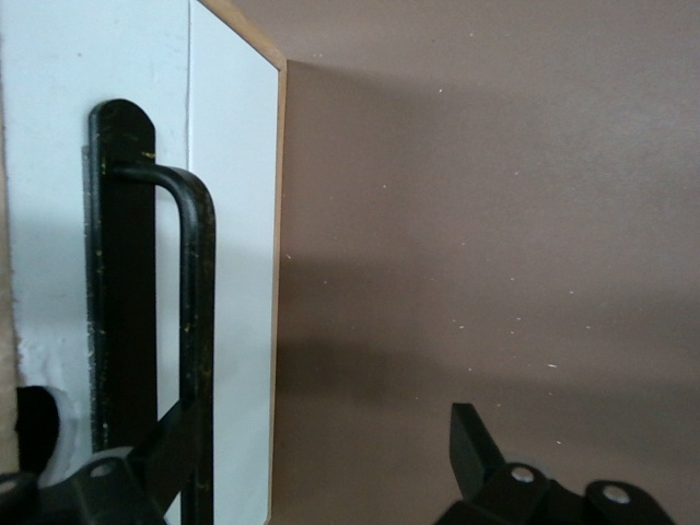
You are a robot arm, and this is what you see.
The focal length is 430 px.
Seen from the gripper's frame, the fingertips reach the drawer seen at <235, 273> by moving 5.7 centimetres left, 5.1 centimetres up and 8.3 centimetres forward.
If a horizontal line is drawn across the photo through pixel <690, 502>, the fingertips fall above it.
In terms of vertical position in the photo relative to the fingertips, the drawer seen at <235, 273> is further up.
